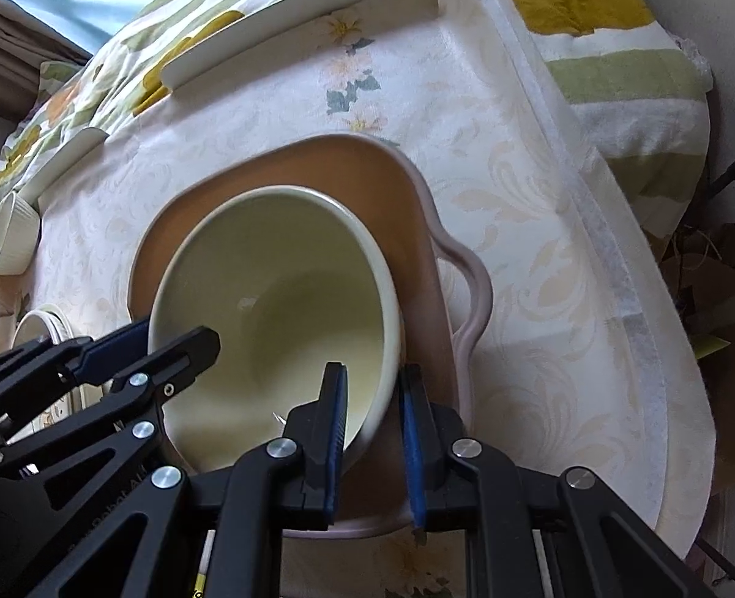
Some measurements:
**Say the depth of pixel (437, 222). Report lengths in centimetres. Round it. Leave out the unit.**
11

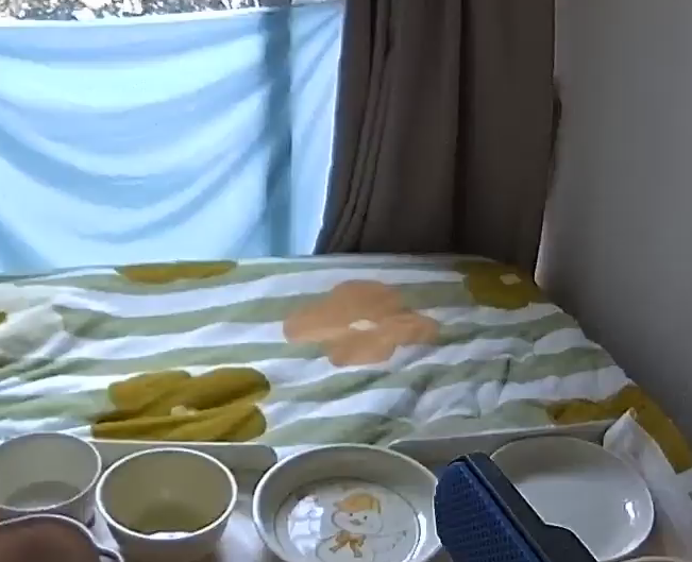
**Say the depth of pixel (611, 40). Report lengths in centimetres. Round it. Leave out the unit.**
127

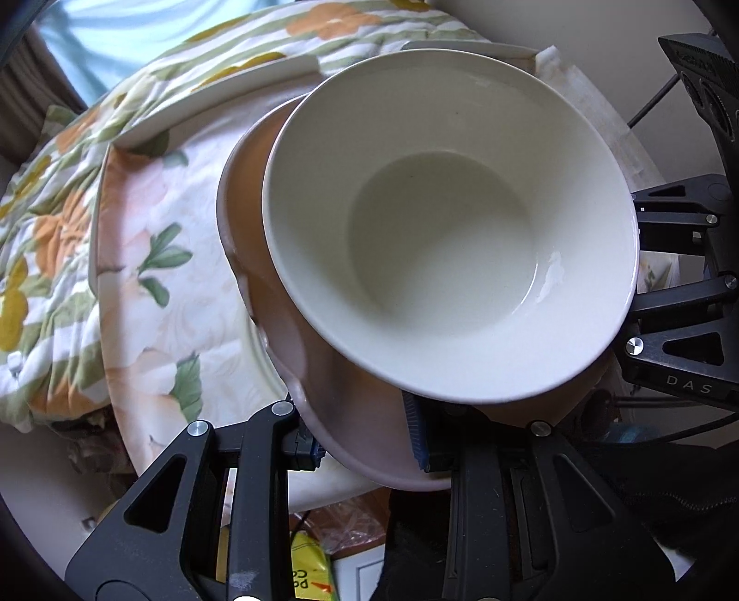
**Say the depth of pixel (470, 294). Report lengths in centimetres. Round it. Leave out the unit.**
11

